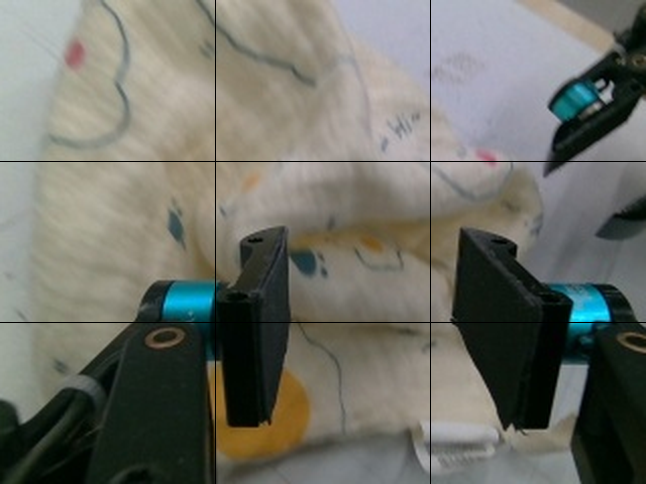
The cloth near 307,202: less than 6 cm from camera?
No

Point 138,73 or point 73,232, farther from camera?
point 138,73

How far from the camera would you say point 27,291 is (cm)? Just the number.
15

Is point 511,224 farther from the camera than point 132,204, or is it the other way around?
point 511,224

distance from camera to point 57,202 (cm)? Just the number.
12

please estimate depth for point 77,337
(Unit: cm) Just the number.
11

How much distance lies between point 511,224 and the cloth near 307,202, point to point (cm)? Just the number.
9

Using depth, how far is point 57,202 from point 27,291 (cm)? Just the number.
5

